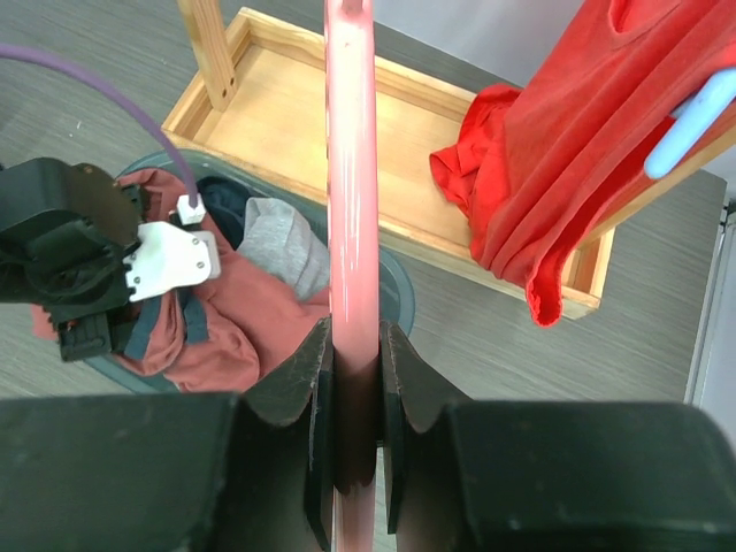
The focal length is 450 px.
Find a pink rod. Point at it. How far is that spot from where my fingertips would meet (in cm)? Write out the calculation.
Where the fingertips would meet: at (361, 330), depth ≈ 14.9 cm
Pink rod: at (349, 17), depth ≈ 10.6 cm
Ahead = object depth - fingertip depth = 10.6 - 14.9 = -4.3 cm
Right of the fingertips ≈ -0.2 cm
Down from the fingertips ≈ -7.9 cm
Distance = sqrt(ahead^2 + right^2 + down^2) = sqrt((-4.3)^2 + (-0.2)^2 + (-7.9)^2) = 9.0 cm
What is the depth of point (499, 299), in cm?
57.4
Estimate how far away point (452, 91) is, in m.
0.611
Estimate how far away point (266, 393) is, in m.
0.083
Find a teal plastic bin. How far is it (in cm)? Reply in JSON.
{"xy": [397, 292], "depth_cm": 48.5}
